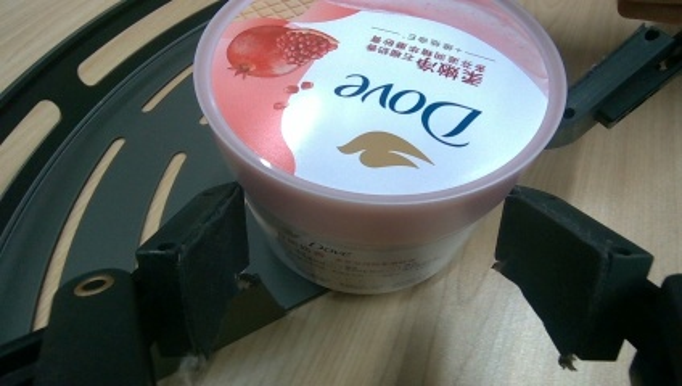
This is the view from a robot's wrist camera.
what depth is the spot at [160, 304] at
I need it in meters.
0.065 m
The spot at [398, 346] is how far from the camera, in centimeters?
12.8 cm
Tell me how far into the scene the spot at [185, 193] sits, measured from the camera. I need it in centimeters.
17.1 cm
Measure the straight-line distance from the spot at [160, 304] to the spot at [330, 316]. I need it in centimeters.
8.1 cm
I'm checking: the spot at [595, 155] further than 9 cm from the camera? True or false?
true
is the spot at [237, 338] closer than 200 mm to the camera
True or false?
true
